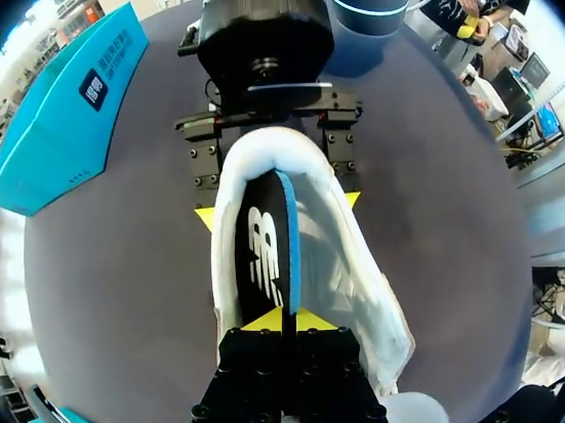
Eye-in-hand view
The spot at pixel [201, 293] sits 18.3cm from the camera.
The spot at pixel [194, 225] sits 20.0cm from the camera.
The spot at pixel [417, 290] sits 17.9cm from the camera.
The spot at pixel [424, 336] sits 16.5cm from the camera.
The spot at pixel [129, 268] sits 18.8cm from the camera.
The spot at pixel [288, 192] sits 10.2cm from the camera.
